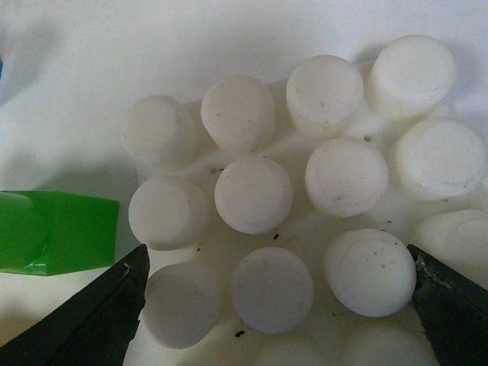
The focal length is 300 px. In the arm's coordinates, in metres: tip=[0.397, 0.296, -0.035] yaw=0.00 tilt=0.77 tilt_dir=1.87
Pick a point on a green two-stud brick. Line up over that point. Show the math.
Green two-stud brick: at (62, 232)
Spot straight below the gripper: (268, 254)
Gap right in the picture ≈ -0.074 m
Gap up in the picture ≈ 0.006 m
Picture right, in the arm's axes = (cos(yaw), sin(yaw)) = (cos(0.00), sin(0.00)) = (1.000, 0.000)
Picture up, in the arm's axes = (-sin(yaw), cos(yaw)) = (0.000, 1.000)
Move = gap right × picture right + gap up × picture up = -0.074 × (1.000, 0.000) + 0.006 × (0.000, 1.000) = (-0.074, 0.006) m
Goal = tip + move = (0.397, 0.296) + (-0.074, 0.006) = (0.323, 0.302) m
Length of the move = √((-0.074)² + 0.006²) = 0.074 m
Lined up already (within 0.02 m)? 0.074 ≥ 0.02, so no
